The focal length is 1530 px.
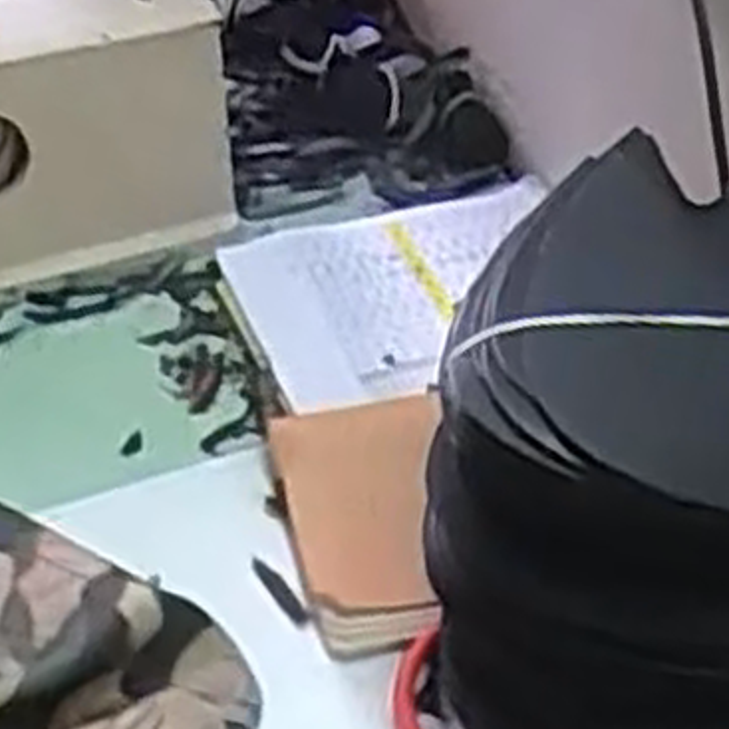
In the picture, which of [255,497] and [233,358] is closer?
[255,497]

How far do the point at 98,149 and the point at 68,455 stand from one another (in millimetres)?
169

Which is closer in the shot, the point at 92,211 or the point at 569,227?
the point at 569,227

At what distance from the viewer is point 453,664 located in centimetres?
63.5

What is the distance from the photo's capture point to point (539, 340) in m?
0.55

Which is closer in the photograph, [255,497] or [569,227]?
[569,227]

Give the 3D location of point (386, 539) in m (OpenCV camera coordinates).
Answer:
(0.010, 0.078, 0.693)

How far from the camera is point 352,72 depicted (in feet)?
3.26

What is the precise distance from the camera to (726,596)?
532 millimetres

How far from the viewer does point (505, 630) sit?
588mm

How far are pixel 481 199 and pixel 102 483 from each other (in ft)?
0.97

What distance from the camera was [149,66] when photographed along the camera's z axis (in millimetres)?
830

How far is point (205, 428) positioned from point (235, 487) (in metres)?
0.05

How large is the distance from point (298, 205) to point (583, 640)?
1.433 feet

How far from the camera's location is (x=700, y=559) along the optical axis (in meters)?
0.52

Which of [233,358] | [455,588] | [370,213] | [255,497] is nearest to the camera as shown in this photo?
[455,588]

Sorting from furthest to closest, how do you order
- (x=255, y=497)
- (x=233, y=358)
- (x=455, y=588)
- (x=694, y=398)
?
(x=233, y=358) → (x=255, y=497) → (x=455, y=588) → (x=694, y=398)

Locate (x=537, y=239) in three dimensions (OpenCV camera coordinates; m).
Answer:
(0.069, -0.050, 0.603)

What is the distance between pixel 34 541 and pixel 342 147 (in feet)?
1.68

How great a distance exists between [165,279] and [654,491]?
17.38 inches

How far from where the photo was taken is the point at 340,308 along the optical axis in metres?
0.87

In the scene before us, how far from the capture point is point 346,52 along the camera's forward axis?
1011mm

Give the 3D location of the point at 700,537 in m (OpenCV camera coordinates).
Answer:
(0.114, 0.059, 0.514)
